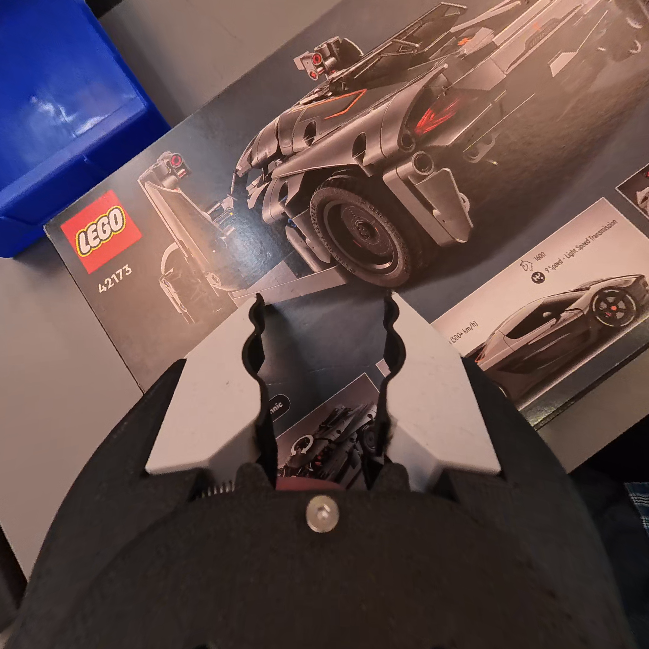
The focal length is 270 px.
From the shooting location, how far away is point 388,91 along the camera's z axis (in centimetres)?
16.0

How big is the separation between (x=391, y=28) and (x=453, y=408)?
222 millimetres

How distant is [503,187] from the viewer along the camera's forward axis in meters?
0.150

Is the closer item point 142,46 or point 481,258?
point 481,258

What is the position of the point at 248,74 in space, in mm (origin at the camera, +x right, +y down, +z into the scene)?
(-47, -154, 168)

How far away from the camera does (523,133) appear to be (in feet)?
0.501

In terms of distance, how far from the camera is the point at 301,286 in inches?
5.93

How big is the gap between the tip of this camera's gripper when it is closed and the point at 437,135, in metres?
0.113

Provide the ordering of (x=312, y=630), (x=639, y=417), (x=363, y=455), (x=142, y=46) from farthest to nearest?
(x=142, y=46), (x=639, y=417), (x=363, y=455), (x=312, y=630)

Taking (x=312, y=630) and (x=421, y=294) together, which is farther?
(x=421, y=294)

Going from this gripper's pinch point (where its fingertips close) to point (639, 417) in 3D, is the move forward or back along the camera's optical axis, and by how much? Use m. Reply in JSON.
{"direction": "forward", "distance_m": 0.040}

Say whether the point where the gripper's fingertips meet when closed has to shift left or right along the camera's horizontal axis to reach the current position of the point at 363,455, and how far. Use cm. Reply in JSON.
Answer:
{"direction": "right", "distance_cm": 1.9}

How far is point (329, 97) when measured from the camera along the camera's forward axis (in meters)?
0.162

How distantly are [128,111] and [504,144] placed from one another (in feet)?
0.822

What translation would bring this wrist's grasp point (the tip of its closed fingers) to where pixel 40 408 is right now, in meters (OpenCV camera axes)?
(-0.243, 0.087, 0.081)

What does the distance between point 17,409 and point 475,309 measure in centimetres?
36.5

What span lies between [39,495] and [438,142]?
394 mm

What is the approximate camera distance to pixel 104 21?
0.271 metres

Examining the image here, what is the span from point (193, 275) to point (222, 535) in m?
0.139

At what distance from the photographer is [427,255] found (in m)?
0.149

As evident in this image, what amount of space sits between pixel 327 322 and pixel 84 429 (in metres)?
0.235

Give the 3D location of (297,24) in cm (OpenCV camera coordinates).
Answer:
(-2.4, -27.6, 25.1)

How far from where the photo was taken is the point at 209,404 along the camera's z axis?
0.075 meters

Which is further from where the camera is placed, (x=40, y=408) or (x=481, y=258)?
(x=40, y=408)

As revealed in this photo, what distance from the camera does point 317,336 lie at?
0.146 meters

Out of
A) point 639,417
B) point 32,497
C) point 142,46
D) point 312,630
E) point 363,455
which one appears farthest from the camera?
point 142,46

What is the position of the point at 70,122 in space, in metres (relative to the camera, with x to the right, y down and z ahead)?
(-0.242, -0.192, 0.259)
